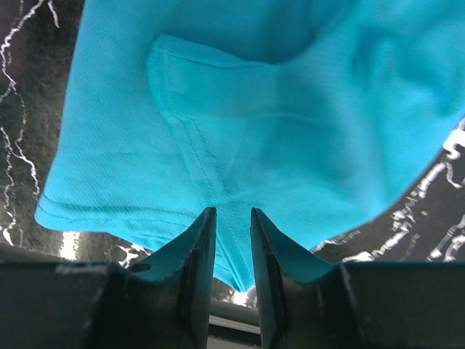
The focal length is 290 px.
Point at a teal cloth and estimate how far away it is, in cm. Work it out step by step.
Location: (304, 110)
Opposite edges: (59, 145), (440, 145)
Apparent span = 440 - 59 = 381 px
True span ≈ 19.6 cm
Distance from the camera = focal length × true span / apparent span = 290 × 19.6 / 381 = 14.9 cm
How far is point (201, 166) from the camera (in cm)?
16.1
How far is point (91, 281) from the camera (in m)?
0.033
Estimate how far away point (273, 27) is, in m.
0.132
